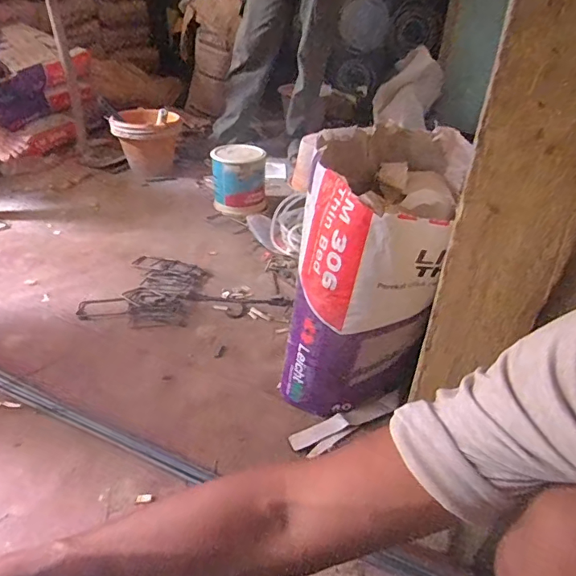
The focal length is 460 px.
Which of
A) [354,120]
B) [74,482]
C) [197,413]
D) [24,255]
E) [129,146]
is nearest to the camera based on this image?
[74,482]

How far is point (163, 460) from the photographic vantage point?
2.461ft

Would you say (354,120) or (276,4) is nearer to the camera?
(276,4)

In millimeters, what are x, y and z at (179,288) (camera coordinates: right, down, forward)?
(-276, 1, 1161)

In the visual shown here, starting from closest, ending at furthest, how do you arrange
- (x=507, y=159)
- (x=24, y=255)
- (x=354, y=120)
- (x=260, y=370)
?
(x=507, y=159)
(x=260, y=370)
(x=24, y=255)
(x=354, y=120)

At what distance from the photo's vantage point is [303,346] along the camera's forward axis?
0.749 metres

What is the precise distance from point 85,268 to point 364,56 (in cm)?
187.8

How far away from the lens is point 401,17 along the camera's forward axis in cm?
219.8

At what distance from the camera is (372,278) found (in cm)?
62.1

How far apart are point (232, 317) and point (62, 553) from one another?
744 millimetres

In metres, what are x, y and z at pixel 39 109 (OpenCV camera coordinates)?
(-1.041, -0.745, 1.905)

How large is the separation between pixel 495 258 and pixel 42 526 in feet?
2.315

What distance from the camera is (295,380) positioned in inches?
31.87

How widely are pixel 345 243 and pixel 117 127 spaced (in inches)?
56.77

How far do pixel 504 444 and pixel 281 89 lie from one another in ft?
7.554

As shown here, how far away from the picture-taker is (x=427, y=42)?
2.263m

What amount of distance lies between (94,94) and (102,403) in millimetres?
1697

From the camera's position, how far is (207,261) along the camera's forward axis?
1.301 metres

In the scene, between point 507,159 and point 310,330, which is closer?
point 507,159

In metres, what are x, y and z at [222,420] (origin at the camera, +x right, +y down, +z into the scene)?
(-0.118, 0.239, 0.824)

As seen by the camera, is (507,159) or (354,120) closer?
(507,159)

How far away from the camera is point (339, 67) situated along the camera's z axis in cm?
243.4

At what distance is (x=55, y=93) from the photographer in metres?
1.947
